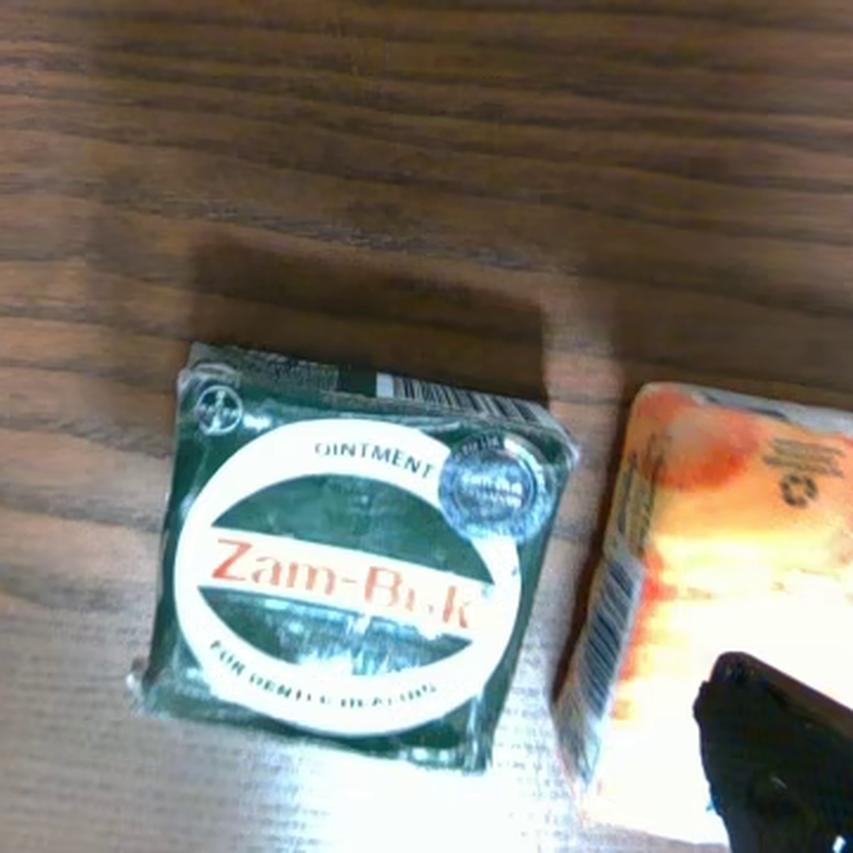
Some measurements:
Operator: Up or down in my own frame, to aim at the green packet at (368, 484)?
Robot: up
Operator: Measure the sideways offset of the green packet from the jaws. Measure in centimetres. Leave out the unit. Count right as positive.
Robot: +0.8
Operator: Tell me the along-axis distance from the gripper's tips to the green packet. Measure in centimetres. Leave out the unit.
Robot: 3.2
